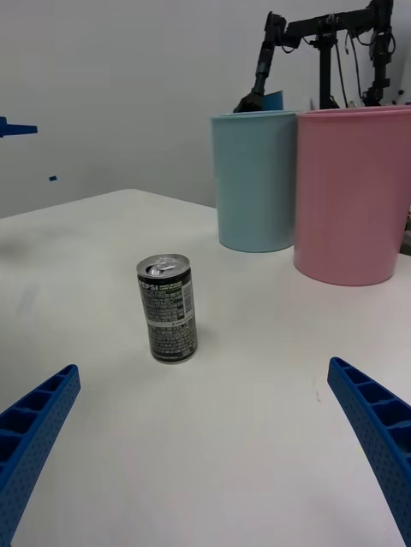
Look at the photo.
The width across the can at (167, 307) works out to 4.9 cm.
